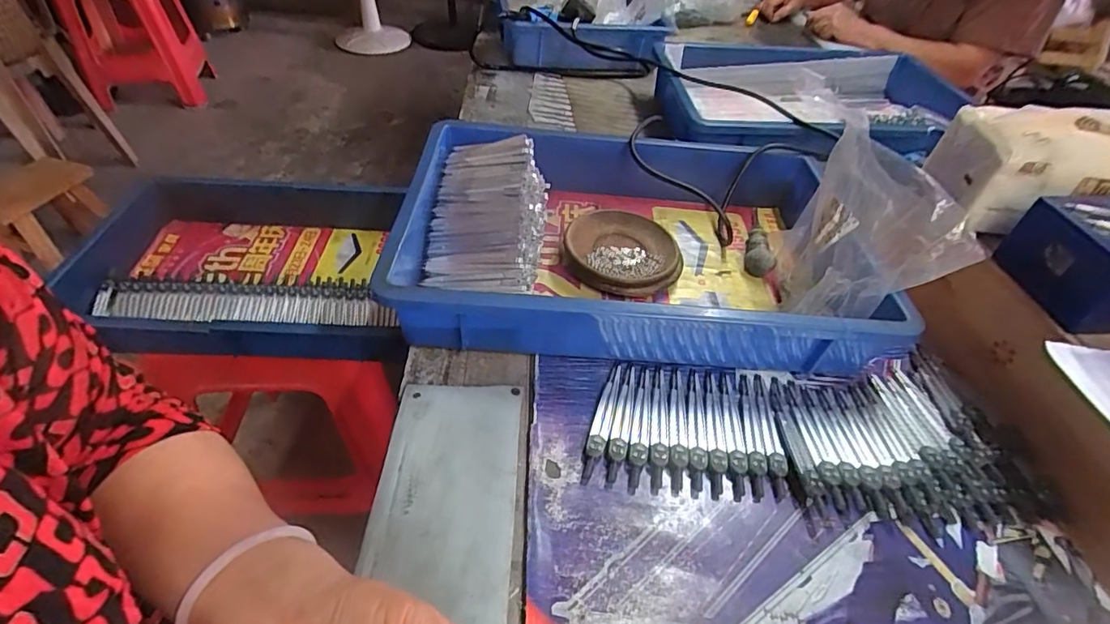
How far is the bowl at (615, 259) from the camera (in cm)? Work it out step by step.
Opposite edges: (563, 253), (681, 254)
Actual span ~ 12.3 cm
Apparent span = sqrt((681 - 563)**2 + (254 - 253)**2) = 118 px
Focal length ~ 520 px
Depth = focal length * actual span / apparent span = 520 * 12.3 / 118 = 54.2 cm
